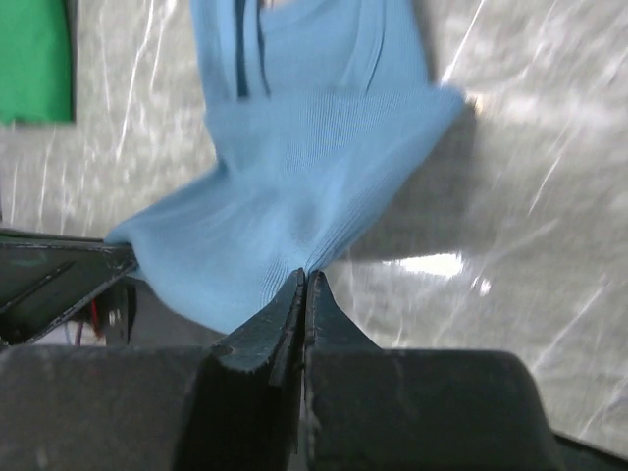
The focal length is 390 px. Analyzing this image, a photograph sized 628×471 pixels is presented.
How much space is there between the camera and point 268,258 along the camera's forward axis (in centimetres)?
19.3

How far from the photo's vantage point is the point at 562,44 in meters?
0.191

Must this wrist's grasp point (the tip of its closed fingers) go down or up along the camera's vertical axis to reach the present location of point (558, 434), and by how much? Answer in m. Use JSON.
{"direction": "down", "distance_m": 0.093}

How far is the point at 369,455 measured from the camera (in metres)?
0.029

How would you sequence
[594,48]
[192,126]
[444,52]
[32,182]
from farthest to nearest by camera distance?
[32,182] → [192,126] → [444,52] → [594,48]

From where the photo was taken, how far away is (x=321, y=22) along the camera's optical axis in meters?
0.253

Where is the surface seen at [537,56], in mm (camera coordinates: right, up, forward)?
(112, 92, 197)

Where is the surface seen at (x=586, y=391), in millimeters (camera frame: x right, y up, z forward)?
(141, -84, 203)

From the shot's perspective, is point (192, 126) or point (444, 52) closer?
point (444, 52)

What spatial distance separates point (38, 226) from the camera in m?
0.518

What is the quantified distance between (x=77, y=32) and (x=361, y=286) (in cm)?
41.4

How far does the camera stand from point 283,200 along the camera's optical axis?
0.246 metres

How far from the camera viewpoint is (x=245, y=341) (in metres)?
0.081

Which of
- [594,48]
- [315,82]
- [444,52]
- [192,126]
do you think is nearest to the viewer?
[594,48]

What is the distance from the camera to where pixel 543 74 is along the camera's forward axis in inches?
7.75

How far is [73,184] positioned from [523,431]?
0.533m

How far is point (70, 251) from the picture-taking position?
220mm

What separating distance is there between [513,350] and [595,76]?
15.0cm

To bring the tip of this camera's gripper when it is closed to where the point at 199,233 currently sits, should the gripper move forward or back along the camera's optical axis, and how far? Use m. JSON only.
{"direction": "forward", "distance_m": 0.091}

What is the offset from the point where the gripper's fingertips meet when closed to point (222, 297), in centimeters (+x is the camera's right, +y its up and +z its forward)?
(-4.3, -1.3, 3.9)

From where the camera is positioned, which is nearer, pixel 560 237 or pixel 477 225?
pixel 560 237

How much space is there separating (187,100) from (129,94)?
0.290ft

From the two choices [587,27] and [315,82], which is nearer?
[587,27]

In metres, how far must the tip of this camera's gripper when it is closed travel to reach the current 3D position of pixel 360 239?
0.120

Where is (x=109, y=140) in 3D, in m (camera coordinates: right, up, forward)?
(-0.225, 0.099, 0.406)

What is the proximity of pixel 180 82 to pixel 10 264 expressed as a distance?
0.204 metres

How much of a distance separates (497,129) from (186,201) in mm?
205
